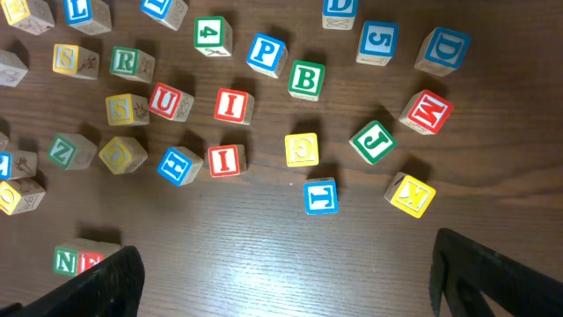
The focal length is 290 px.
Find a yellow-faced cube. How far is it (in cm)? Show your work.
Position in the image: (302, 144)
Edge pixels: (300, 133), (303, 166)
Apparent size = √((303 − 300)² + (166 − 133)²) = 33 px
True size ≈ 3.1 cm
Depth = focal length × true size / apparent size = 290 × 3.1 / 33 = 27.2 cm
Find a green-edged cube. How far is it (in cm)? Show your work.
Position in the image: (374, 142)
Edge pixels: (360, 153), (386, 130)
Apparent size = √((386 − 360)² + (153 − 130)²) = 35 px
True size ≈ 3.1 cm
Depth = focal length × true size / apparent size = 290 × 3.1 / 35 = 25.7 cm
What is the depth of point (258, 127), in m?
0.306
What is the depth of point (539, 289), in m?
0.058
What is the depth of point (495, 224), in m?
0.274
